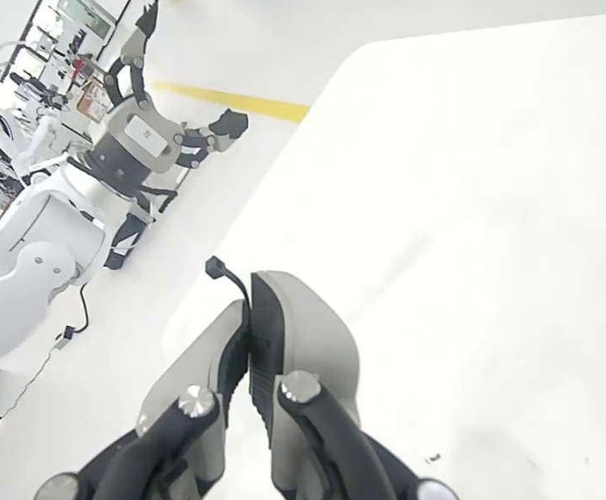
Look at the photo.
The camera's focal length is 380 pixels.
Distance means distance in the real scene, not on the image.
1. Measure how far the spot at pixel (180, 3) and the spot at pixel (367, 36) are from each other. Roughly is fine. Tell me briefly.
My estimate is 166 inches.
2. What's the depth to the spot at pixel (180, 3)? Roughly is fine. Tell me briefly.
That's 198 inches.
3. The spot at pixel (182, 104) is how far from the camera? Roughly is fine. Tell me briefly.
I'd estimate 137 inches.
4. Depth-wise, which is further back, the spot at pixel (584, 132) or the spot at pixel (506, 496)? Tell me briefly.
The spot at pixel (584, 132) is the farther one.
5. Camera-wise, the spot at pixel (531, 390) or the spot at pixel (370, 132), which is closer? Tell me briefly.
The spot at pixel (531, 390), I think.
